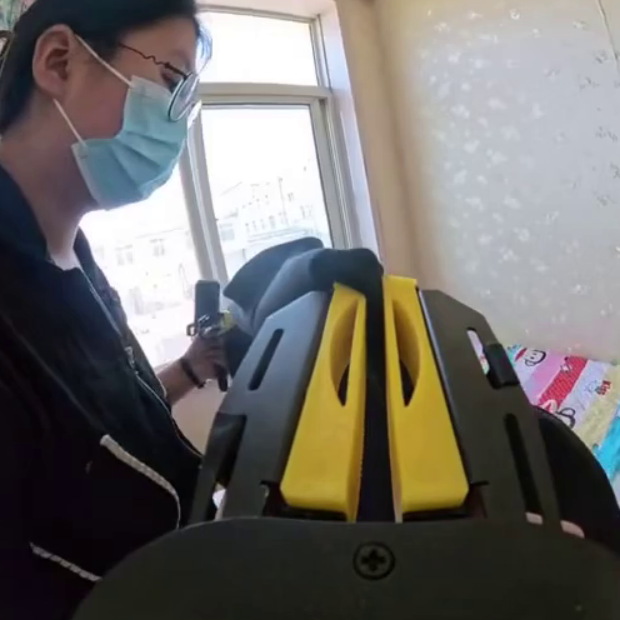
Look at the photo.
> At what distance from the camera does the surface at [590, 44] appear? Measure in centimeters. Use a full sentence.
Measured from the camera, the surface at [590, 44] is 81.6 cm away.
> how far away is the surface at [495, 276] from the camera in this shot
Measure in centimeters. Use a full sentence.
In this image, the depth of the surface at [495, 276] is roughly 161.6 cm.
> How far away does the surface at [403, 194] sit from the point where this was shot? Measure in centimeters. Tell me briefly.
The depth at the surface at [403, 194] is 194.9 cm.
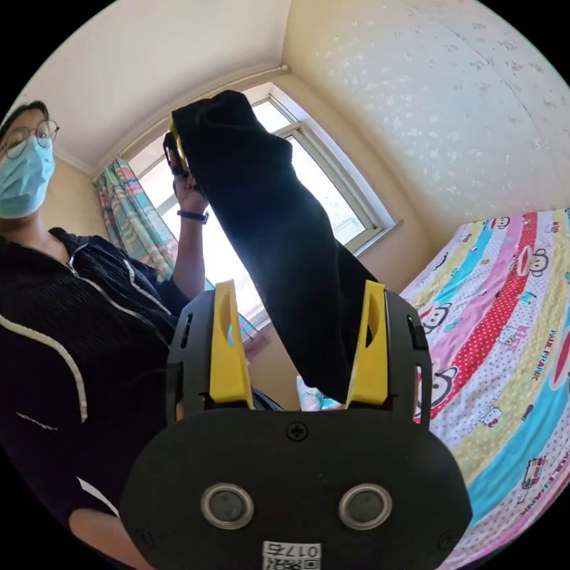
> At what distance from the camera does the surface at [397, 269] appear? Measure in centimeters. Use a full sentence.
Measured from the camera, the surface at [397, 269] is 137.6 cm away.
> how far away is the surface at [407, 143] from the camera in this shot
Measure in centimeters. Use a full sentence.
In this image, the depth of the surface at [407, 143] is roughly 97.0 cm.
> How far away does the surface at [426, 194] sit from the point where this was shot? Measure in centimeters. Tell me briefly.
The depth at the surface at [426, 194] is 115.6 cm.
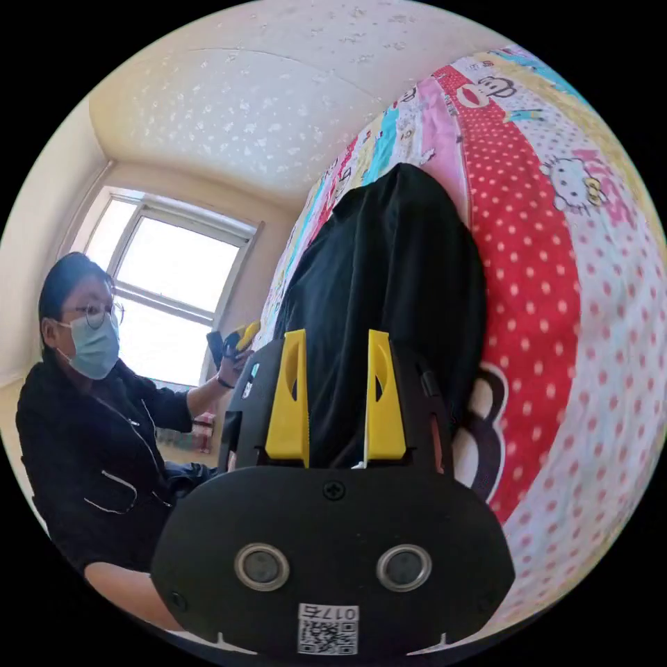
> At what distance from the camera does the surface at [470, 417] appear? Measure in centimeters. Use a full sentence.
Measured from the camera, the surface at [470, 417] is 11.7 cm away.
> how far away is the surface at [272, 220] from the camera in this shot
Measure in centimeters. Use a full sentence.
In this image, the depth of the surface at [272, 220] is roughly 148.7 cm.
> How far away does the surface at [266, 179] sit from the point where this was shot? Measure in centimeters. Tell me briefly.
The depth at the surface at [266, 179] is 116.6 cm.
